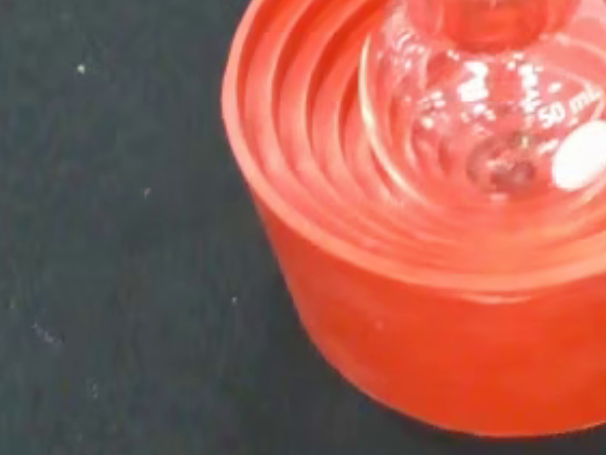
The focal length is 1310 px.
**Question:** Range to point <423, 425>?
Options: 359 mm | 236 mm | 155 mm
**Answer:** 236 mm

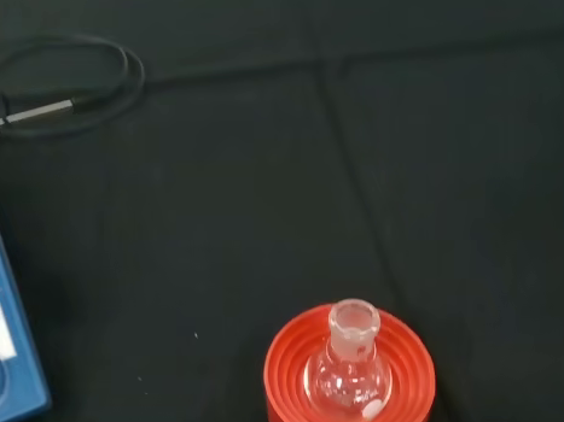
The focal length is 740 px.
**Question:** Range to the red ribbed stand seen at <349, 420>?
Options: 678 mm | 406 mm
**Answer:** 406 mm

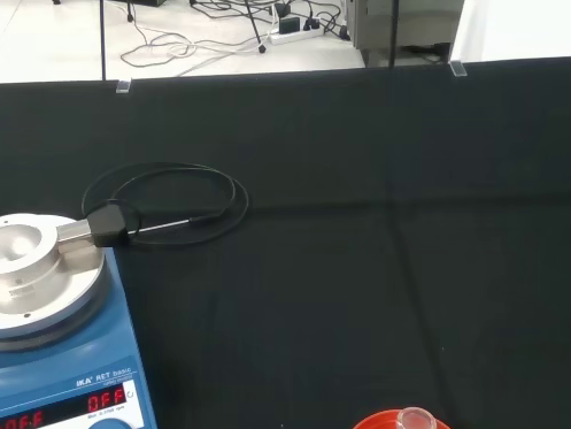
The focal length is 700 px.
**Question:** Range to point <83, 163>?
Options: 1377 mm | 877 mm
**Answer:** 877 mm

